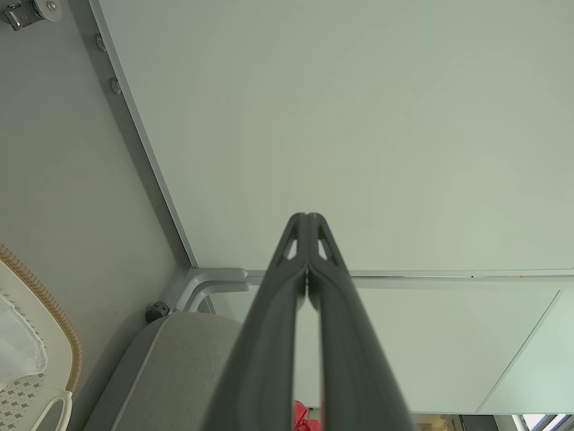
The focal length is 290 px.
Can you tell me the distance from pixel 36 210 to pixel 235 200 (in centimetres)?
39.9

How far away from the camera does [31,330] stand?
0.400 metres

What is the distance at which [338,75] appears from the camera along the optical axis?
0.558 m

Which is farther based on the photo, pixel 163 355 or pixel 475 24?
pixel 163 355

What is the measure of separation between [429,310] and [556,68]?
708 millimetres

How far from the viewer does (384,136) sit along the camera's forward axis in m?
0.619

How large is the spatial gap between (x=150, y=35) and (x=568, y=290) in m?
1.235

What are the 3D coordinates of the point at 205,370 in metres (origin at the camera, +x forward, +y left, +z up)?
(0.618, 0.169, -0.324)

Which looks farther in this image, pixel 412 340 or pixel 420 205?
pixel 412 340

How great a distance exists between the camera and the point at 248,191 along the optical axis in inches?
29.26

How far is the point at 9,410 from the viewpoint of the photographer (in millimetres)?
386

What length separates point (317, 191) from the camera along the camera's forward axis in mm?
723

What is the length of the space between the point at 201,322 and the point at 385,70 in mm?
699

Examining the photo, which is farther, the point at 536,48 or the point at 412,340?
the point at 412,340

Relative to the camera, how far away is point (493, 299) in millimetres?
844

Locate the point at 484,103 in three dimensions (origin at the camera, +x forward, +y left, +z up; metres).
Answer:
(0.538, -0.384, 0.217)

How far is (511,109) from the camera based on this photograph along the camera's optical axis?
21.08 inches

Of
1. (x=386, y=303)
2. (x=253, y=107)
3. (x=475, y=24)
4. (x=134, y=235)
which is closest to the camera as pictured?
(x=475, y=24)

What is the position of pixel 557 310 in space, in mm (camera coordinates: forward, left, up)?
(836, -825, -291)

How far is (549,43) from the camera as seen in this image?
0.463 meters

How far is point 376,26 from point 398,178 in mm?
321

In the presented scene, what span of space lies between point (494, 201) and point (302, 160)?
463mm

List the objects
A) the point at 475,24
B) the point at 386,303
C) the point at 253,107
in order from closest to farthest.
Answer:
the point at 475,24, the point at 253,107, the point at 386,303
